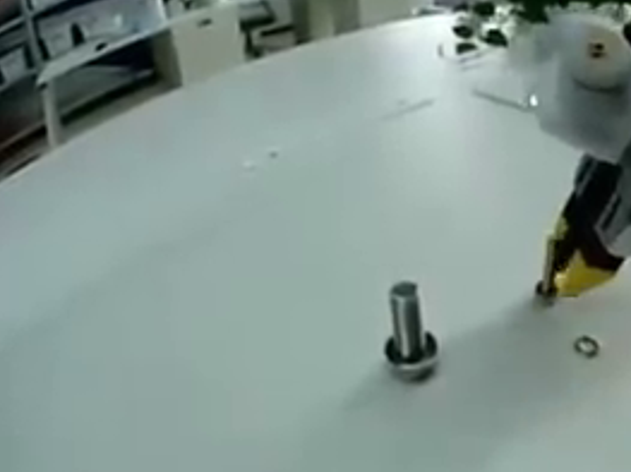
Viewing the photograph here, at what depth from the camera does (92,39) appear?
15.078 ft

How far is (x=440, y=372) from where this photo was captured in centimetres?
32.8

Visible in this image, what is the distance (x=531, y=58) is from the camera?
92.4 cm

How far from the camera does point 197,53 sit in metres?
2.89

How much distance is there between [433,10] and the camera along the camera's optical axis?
3237mm

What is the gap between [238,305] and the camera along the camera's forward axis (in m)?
0.43

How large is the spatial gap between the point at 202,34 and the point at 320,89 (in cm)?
227.9

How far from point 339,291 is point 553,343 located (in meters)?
0.18

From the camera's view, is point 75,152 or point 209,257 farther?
point 75,152

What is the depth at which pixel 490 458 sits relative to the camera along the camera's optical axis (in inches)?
10.42

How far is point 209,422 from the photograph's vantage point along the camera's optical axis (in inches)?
13.22

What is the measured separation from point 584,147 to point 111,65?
5412mm

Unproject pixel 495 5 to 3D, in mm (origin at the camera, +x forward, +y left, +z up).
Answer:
(918, -324, 487)

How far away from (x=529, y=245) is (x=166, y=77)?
3.65 metres

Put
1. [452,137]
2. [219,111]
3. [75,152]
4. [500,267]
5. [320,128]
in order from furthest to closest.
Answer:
[75,152]
[219,111]
[320,128]
[452,137]
[500,267]

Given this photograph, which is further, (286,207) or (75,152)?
(75,152)

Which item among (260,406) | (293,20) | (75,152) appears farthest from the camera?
(293,20)

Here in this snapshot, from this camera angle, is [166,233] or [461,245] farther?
[166,233]

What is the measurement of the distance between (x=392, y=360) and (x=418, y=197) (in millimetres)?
238

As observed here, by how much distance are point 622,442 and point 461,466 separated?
10.4 centimetres

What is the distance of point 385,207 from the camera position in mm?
518

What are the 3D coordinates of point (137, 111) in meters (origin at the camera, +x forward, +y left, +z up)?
(1.092, 0.411, 0.296)

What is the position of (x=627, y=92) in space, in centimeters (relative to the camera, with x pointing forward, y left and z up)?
(21.9, -15.1, 8.3)
